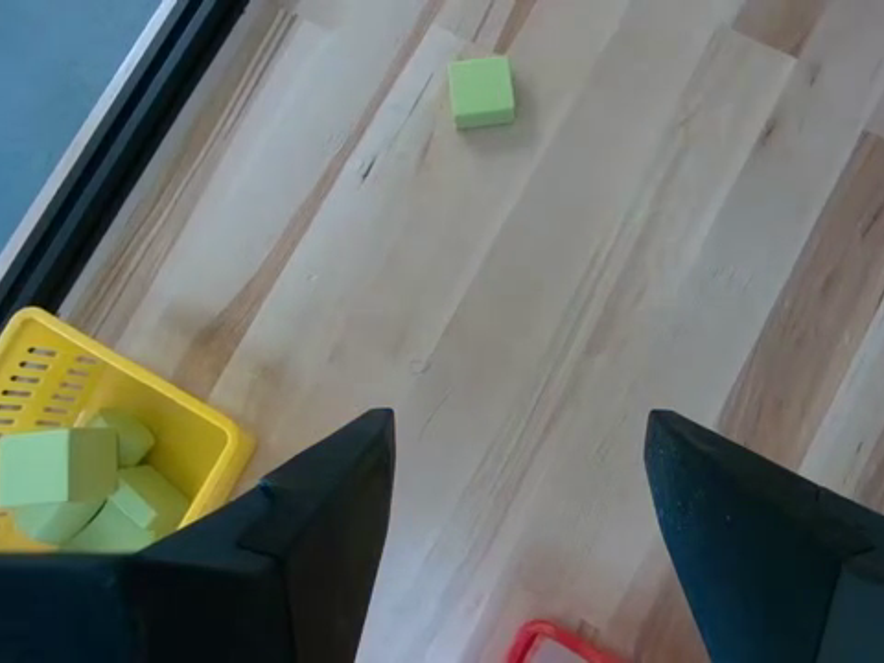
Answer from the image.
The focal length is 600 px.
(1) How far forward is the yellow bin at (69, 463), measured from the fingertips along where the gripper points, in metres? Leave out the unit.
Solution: 0.109
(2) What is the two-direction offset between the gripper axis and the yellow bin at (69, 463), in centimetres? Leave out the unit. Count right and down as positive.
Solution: [-17.4, 7.3]
